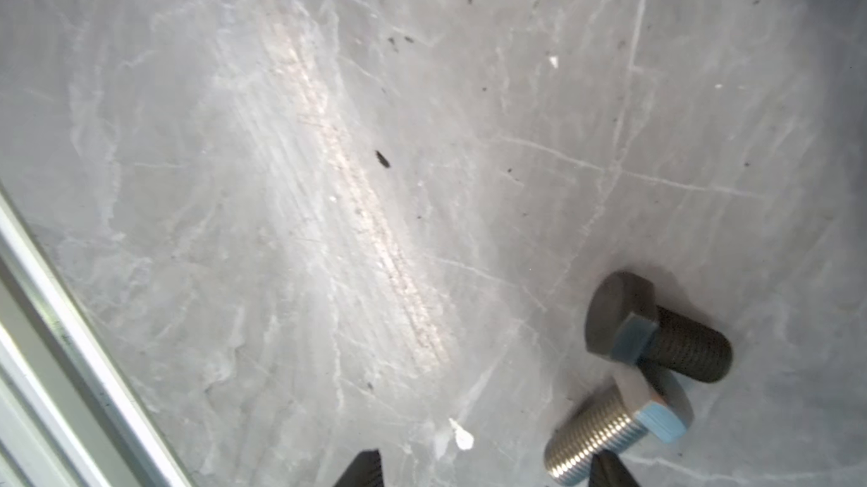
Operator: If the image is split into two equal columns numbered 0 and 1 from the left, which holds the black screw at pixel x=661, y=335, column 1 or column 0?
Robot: column 1
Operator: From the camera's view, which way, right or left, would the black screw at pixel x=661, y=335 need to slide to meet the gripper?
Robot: left
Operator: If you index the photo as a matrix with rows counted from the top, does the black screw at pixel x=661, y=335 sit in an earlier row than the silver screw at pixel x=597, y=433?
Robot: yes
